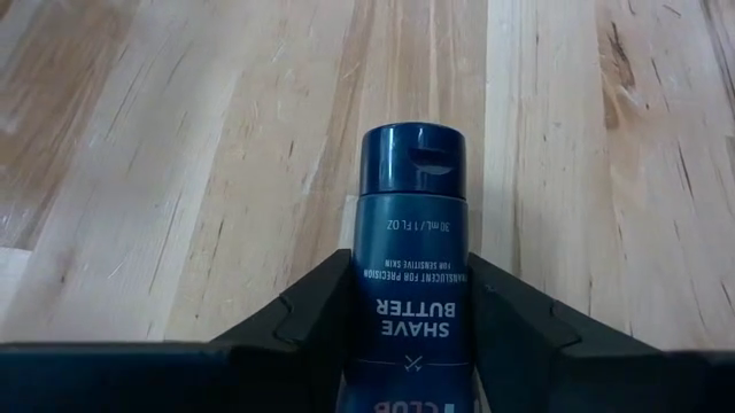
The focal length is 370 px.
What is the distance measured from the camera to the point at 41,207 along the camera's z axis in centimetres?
11.0

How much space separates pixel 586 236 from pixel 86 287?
14.9cm

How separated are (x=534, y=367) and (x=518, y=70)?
0.109 meters

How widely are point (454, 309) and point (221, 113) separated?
95 millimetres

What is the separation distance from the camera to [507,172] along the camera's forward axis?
0.401 ft

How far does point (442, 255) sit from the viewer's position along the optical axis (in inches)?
3.44

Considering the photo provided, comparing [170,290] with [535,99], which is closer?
[170,290]

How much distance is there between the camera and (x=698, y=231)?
0.120 meters

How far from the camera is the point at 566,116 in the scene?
5.13 inches

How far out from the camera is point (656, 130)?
131 millimetres

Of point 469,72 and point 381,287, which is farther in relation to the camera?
point 469,72

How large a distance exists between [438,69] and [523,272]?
0.076 meters

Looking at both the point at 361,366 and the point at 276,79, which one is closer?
the point at 361,366

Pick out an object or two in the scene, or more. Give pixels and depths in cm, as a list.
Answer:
- dark blue tube (410, 264): 8.6 cm

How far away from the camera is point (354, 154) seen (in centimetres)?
12.1

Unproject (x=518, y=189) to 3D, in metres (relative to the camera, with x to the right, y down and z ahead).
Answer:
(0.048, -0.006, 0.120)

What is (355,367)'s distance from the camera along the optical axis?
8.5 centimetres

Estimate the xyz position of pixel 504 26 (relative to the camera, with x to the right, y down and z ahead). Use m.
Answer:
(0.051, -0.070, 0.141)
